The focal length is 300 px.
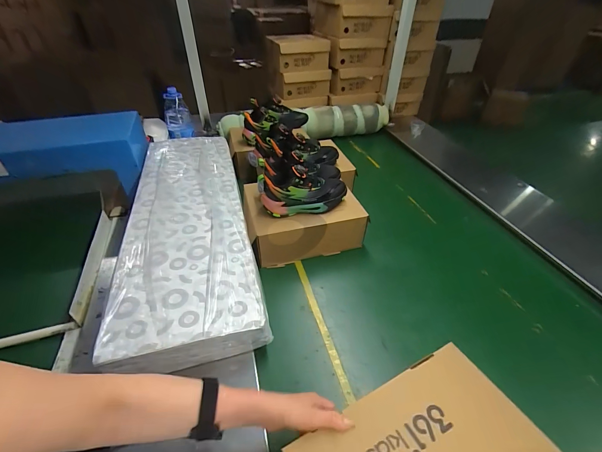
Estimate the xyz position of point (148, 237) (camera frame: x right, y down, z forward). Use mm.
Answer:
(-364, 26, 714)

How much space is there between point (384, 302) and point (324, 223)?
9.37 inches

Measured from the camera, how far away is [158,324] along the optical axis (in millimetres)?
540

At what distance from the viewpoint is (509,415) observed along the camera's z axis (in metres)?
0.41

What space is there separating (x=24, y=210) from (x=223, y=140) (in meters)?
0.71

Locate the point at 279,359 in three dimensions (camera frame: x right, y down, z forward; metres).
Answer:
(-0.042, 0.264, 0.594)

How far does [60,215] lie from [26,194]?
0.505 ft

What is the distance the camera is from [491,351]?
2.038 feet

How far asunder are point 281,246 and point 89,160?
0.73 meters

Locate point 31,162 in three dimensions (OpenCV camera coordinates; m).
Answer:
(-0.909, -0.214, 1.011)

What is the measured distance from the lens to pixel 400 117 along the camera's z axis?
1543 mm

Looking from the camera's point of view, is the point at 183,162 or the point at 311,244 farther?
the point at 183,162

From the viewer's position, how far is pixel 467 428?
0.40 meters

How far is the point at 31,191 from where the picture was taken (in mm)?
1026

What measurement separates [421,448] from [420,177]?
3.125ft

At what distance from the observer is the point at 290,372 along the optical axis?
1.882 ft

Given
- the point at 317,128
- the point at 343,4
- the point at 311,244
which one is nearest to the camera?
the point at 311,244

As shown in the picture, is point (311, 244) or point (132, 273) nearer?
point (132, 273)

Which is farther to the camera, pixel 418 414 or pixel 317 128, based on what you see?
pixel 317 128

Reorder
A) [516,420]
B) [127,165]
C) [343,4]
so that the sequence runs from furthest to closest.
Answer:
[343,4] > [127,165] > [516,420]

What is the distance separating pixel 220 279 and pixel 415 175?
86.9 cm

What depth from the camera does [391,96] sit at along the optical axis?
1499mm

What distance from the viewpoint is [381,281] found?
75.5 cm
